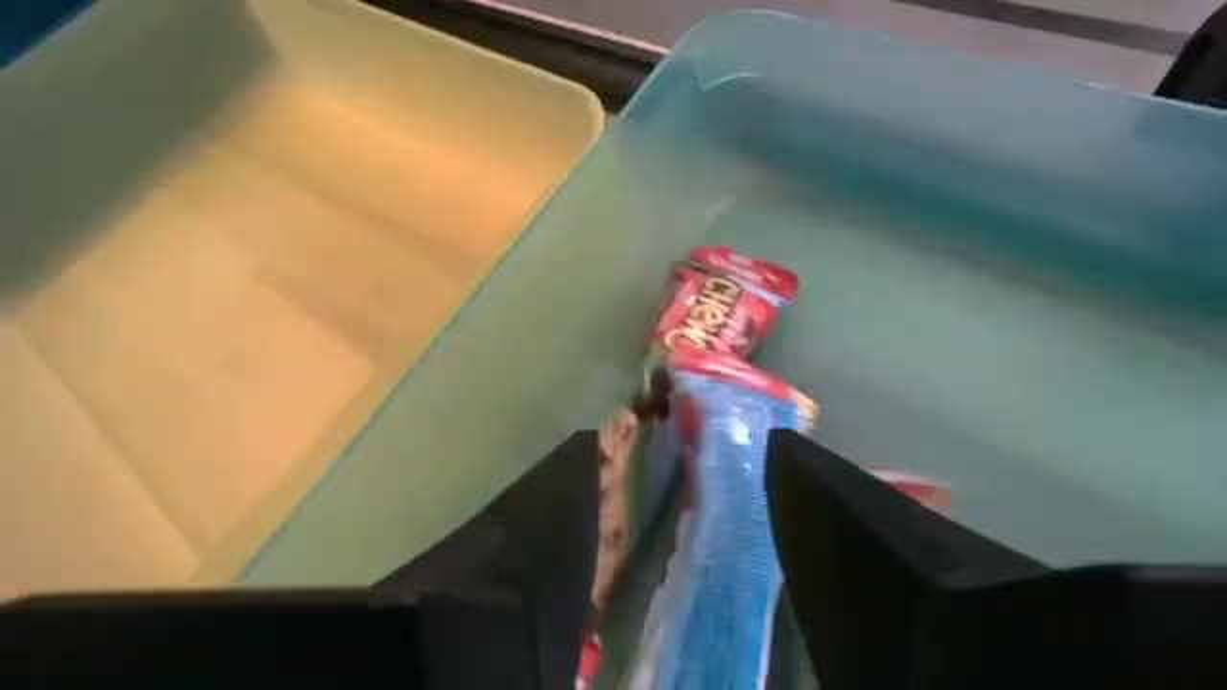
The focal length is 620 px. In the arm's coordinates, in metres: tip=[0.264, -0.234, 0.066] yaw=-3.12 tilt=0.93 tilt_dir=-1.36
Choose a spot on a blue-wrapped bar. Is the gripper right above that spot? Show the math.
Blue-wrapped bar: at (719, 501)
Where the gripper would land: (719, 523)
Gap right in the picture: about 0.000 m
Gap up in the picture: about 0.005 m
Picture right, in the arm's axes = (cos(yaw), sin(yaw)) = (cos(-3.12), sin(-3.12)) = (-1.000, -0.022)
Picture up, in the arm's axes = (-sin(yaw), cos(yaw)) = (0.022, -1.000)
Move = gap right * picture right + gap up * picture up = 0.000 * (-1.000, -0.022) + 0.005 * (0.022, -1.000) = (0.000, -0.005) m
Goal = tip + move = (0.264, -0.234) + (0.000, -0.005) = (0.264, -0.239) m
Length of the move = sqrt(0.000^2 + (-0.005)^2) = 0.005 m
Lined up (within 0.02 m)? 0.005 < 0.02, so yes
